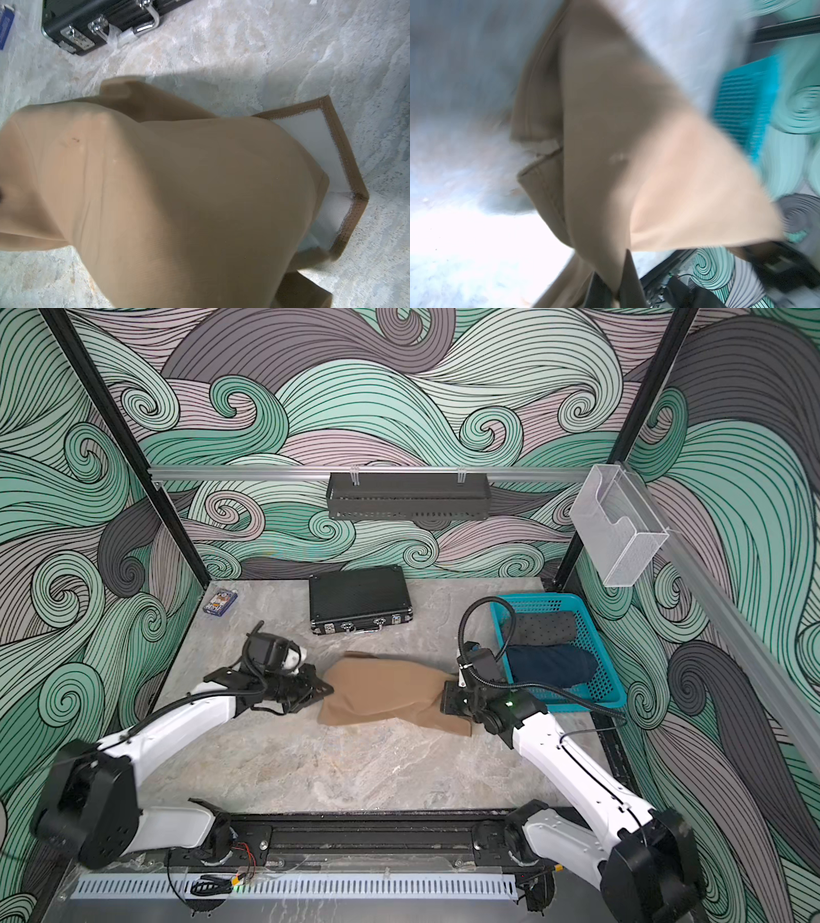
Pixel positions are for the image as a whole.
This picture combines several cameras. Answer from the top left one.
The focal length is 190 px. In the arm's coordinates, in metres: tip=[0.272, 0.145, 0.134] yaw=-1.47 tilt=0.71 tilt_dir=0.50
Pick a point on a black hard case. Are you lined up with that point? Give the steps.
Black hard case: at (96, 12)
Where the gripper would land if it went straight down: (256, 230)
Error right in the picture ≈ -0.229 m
Error up in the picture ≈ 0.294 m
Picture right, in the arm's axes = (cos(yaw), sin(yaw)) = (cos(-1.47), sin(-1.47)) = (0.101, -0.995)
Picture up, in the arm's axes = (-sin(yaw), cos(yaw)) = (0.995, 0.101)
Move = error right * picture right + error up * picture up = -0.229 * (0.101, -0.995) + 0.294 * (0.995, 0.101) = (0.269, 0.258) m
Target = tip + move = (0.272, 0.145) + (0.269, 0.258) = (0.541, 0.403) m
Distance to move = sqrt(0.269^2 + 0.258^2) = 0.373 m
Lined up (within 0.02 m)? 0.373 >= 0.02, so no
